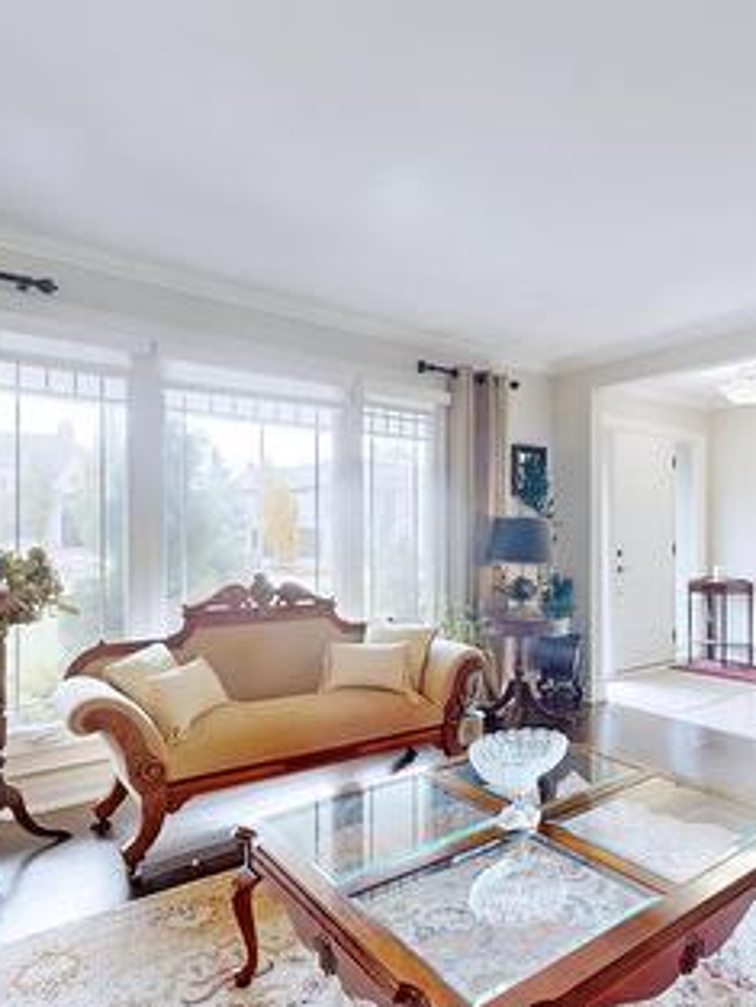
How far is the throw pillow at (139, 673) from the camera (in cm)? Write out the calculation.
Edge pixels: (164, 643), (119, 691)
Actual span: about 27.5 cm
Span in pixels = sqrt((164 - 119)^2 + (691 - 643)^2) = 66 px
Focal length: about 650 px
Depth = focal length * actual span / span in pixels = 650 * 27.5 / 66 = 270.8 cm
